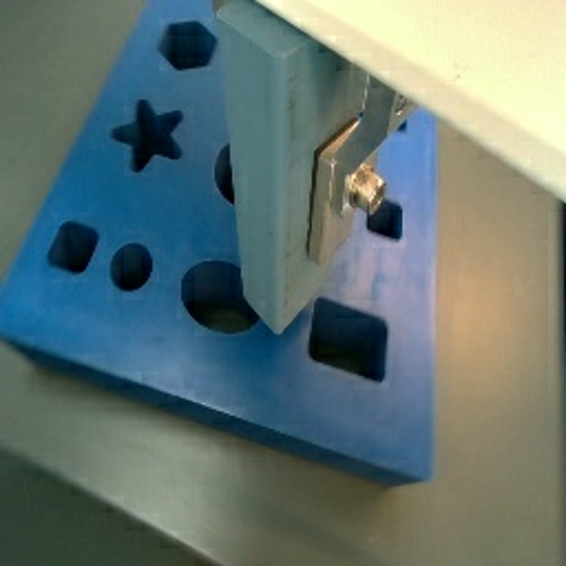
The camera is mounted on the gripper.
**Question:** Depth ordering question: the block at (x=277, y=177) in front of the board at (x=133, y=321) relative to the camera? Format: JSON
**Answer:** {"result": true}

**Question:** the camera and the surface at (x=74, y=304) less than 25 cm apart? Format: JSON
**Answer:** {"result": true}

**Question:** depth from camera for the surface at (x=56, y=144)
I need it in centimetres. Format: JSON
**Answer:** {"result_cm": 26.8}

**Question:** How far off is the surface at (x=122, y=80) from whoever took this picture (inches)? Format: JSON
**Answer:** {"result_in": 9.1}

